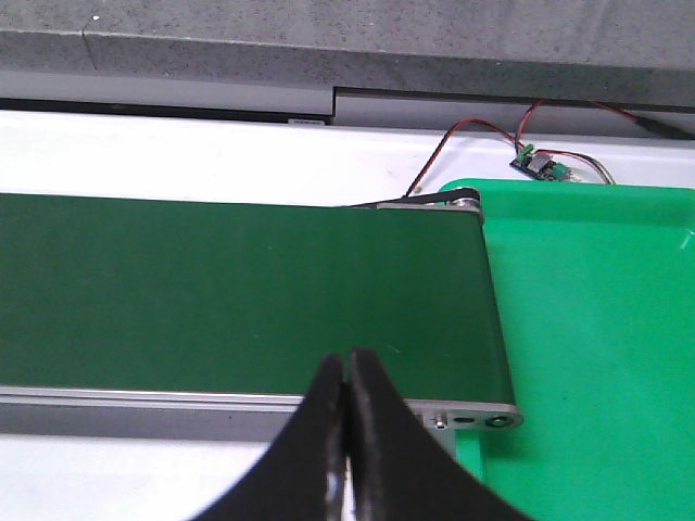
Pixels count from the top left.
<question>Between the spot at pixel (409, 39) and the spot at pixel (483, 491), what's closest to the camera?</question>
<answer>The spot at pixel (483, 491)</answer>
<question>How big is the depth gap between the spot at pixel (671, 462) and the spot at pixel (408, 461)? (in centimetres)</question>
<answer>27 centimeters</answer>
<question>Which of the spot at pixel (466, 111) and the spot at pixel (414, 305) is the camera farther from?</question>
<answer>The spot at pixel (466, 111)</answer>
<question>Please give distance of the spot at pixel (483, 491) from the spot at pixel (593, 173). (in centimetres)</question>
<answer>53 centimeters</answer>
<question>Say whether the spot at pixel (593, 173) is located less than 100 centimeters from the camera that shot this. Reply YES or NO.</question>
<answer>YES</answer>
